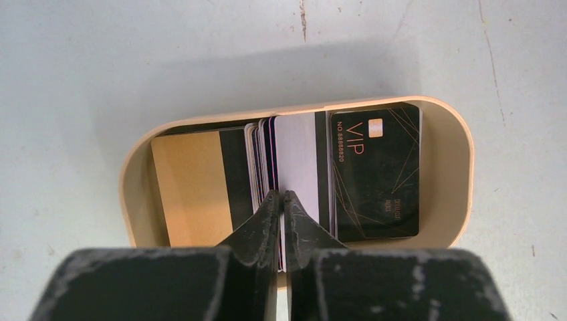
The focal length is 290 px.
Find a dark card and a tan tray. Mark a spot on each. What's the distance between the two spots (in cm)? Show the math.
Dark card: at (374, 135), depth ≈ 17.4 cm
Tan tray: at (447, 150), depth ≈ 18.4 cm
Gap in the image plane ≈ 5.1 cm
Depth gap = 18.4 - 17.4 = 1.0 cm
Straight-line distance = √(gap in the image plane² + depth gap²) = √(5.1² + 1.0²) = 5.2 cm
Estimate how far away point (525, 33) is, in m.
0.188
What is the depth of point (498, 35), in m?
0.187
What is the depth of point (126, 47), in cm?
16.8
